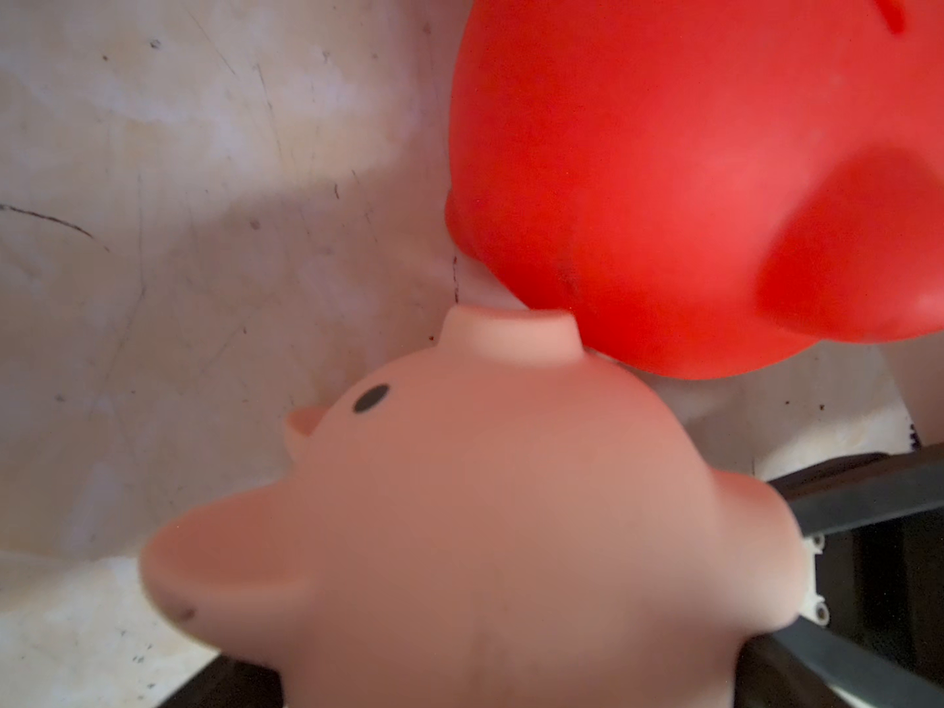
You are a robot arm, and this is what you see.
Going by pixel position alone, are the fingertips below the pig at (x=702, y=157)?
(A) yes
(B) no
(A) yes
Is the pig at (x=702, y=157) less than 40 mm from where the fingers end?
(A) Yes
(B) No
(B) No
